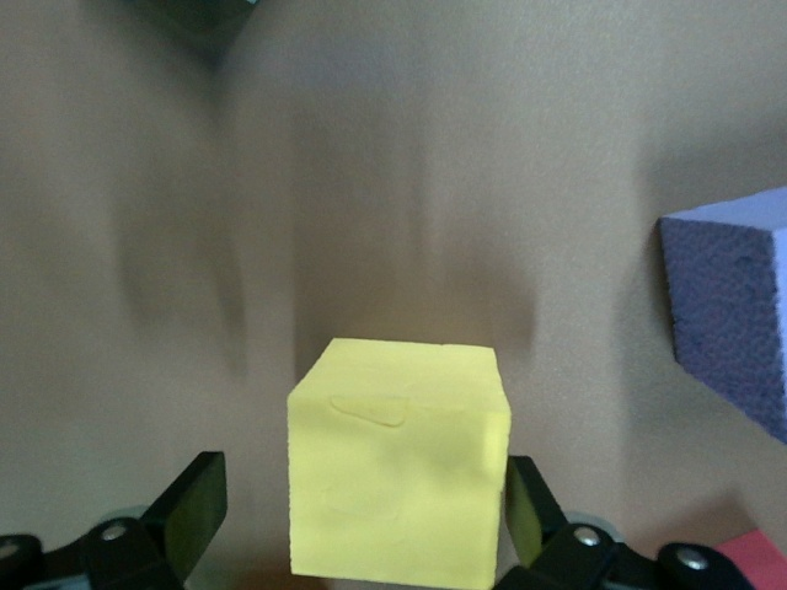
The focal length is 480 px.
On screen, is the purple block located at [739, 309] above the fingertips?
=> yes
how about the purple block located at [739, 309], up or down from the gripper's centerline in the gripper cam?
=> up
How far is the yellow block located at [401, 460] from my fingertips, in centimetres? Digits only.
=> 3.6
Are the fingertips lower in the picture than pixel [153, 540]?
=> no
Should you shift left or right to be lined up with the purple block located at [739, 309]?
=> right
